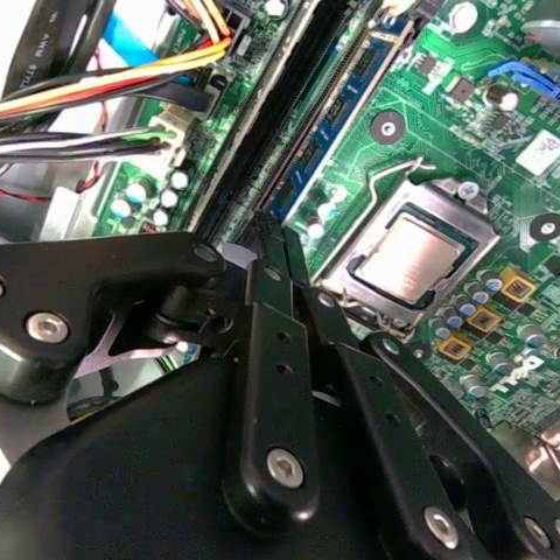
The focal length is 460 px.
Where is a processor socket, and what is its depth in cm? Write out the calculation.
Position in the image: (401, 263)
Endpoints: (360, 304), (458, 199)
Size in the image = √((458 - 360)² + (304 - 199)²) = 144 px
Actual size ≈ 5.7 cm
Depth = focal length × actual size / size in the image = 460 × 5.7 / 144 = 18.2 cm
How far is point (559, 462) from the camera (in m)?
0.226
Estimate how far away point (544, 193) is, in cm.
16.9
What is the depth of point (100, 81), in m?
0.119
